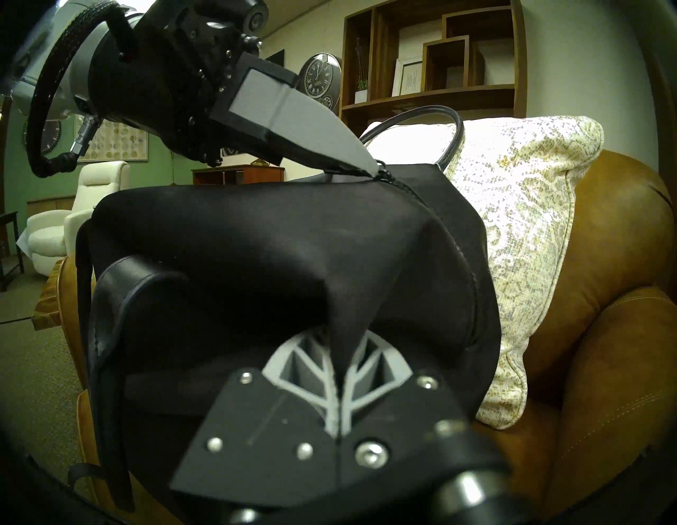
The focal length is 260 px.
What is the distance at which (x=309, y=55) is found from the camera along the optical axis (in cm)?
216.5

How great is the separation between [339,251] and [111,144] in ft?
14.624

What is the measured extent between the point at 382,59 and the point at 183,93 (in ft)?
6.296

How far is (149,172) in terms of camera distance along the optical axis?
341.8 cm

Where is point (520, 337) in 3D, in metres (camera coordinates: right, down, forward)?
(0.212, 0.093, 0.267)

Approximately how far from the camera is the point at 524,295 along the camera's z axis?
0.257 meters

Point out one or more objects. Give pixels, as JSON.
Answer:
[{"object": "zipper", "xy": [400, 186]}]

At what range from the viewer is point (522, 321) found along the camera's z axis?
26.1 cm

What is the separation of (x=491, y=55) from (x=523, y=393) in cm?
178.5

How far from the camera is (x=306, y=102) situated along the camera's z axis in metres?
0.123

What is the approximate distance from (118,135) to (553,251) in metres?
4.535

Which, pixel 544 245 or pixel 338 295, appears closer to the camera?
pixel 338 295

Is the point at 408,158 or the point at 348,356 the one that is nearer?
the point at 348,356

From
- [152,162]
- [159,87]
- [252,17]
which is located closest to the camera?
[159,87]

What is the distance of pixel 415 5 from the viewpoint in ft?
4.189

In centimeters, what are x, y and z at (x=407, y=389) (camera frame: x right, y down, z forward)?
(2.1, 3.7, 7.0)

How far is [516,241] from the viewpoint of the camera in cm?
25.7

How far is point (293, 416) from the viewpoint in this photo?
0.204 feet
